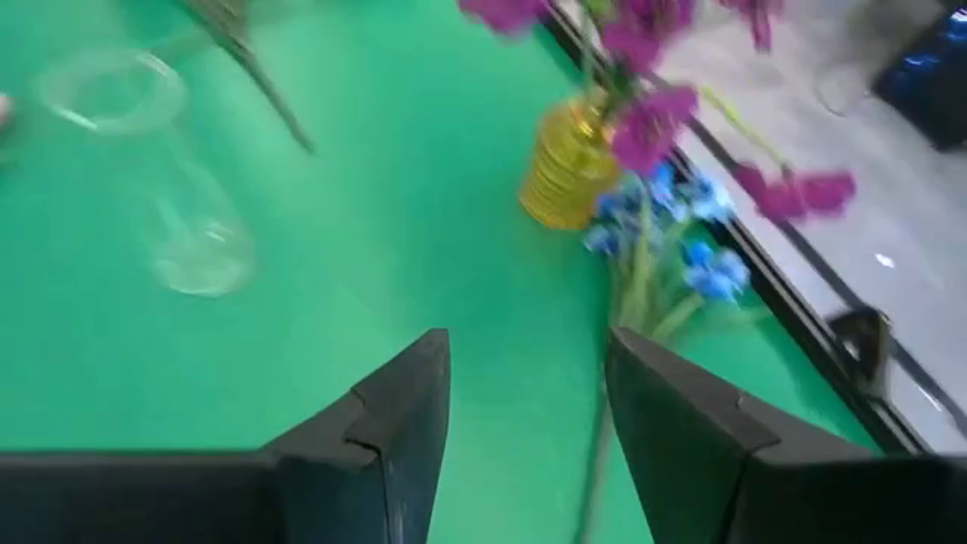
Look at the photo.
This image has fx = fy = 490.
1. How close are the fingertips to the blue spray at x=645, y=241, distance-wise, in centimetres? Answer in a sentence.
It's 28.6cm.
